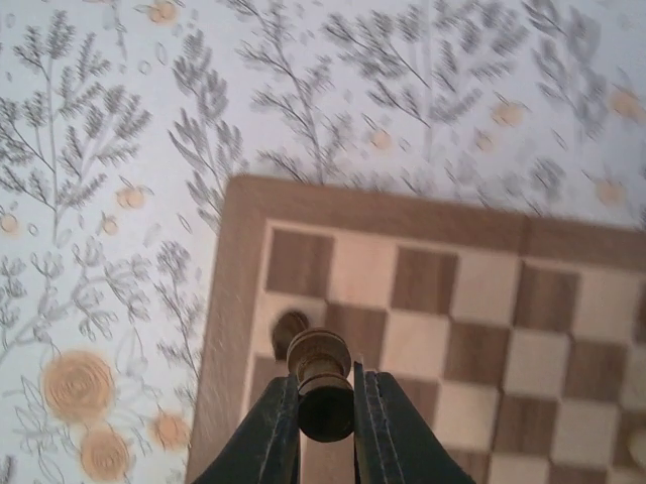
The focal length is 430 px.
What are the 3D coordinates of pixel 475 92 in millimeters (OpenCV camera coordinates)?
(80, -79, 227)

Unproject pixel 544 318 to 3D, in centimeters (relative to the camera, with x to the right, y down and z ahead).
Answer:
(10.5, 3.6, 20.4)

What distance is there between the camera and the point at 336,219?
205mm

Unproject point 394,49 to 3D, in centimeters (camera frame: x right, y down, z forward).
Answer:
(3.7, -10.1, 22.7)

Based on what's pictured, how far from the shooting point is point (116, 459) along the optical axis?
0.233m

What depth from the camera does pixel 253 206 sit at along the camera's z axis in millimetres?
205

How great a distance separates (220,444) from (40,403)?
0.352ft

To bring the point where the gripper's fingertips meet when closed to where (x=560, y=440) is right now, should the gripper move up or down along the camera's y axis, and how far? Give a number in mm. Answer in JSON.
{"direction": "down", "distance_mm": 61}

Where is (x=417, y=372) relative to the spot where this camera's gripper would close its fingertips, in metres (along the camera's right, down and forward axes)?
(0.042, 0.027, 0.110)

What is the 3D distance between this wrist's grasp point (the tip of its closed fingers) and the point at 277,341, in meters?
0.113

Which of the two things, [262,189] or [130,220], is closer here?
[262,189]

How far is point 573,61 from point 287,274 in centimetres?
18.7

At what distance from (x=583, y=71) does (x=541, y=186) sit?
6.4cm

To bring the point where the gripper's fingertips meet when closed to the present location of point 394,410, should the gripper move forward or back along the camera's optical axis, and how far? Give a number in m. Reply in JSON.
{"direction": "back", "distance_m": 0.023}

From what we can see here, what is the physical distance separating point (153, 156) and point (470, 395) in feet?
0.659

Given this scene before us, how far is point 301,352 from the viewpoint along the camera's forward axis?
11.0 centimetres

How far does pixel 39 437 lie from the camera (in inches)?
9.20

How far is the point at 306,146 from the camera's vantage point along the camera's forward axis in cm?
22.8

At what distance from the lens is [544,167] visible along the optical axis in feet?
0.746

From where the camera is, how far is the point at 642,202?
227 mm

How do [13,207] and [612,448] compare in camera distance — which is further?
[13,207]

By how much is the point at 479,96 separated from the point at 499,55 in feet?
0.077

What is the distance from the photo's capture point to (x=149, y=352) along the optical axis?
23.2cm

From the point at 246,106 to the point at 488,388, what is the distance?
18.6 centimetres
